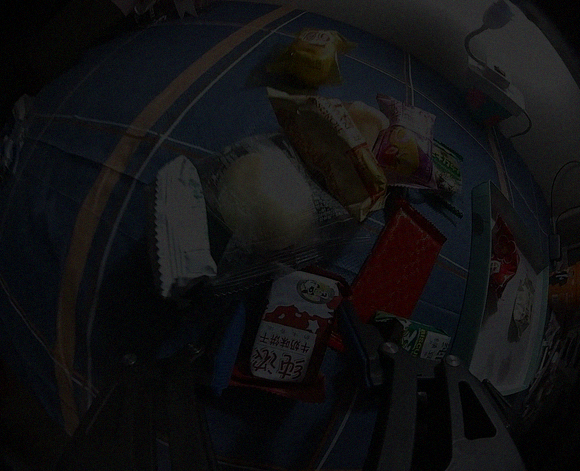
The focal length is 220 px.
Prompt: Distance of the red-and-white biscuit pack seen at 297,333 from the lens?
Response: ~4.3 in

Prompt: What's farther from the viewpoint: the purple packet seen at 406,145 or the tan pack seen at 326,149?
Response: the purple packet

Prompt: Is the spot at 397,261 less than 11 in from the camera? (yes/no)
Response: yes

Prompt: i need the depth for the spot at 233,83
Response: ~6.3 in

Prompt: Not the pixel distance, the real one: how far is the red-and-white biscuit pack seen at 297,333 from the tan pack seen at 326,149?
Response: ~3.9 in

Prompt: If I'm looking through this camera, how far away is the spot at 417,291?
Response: ~5.7 in

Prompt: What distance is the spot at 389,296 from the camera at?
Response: ~5.4 in

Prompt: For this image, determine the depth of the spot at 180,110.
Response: ~5.7 in

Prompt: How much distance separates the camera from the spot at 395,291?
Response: ~5.5 in

